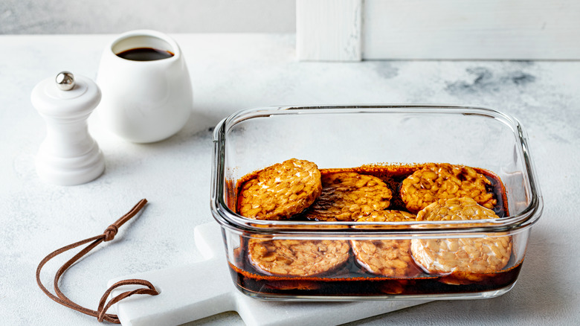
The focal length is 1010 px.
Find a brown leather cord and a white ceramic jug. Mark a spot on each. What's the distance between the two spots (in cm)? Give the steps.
Brown leather cord: at (82, 252), depth ≈ 69.7 cm
White ceramic jug: at (144, 88), depth ≈ 76.0 cm
Offset in the image plane ≈ 12.2 cm
Depth offset = 76.0 - 69.7 = 6.3 cm
Straight-line distance = √(offset in the image plane² + depth offset²) = √(12.2² + 6.3²) = 13.7 cm
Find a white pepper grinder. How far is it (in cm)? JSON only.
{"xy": [68, 129], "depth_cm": 74.0}
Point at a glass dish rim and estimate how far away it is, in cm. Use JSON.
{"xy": [378, 227], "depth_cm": 59.2}
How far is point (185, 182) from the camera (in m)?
0.77
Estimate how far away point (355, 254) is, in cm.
62.0
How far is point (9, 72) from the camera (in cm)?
90.7
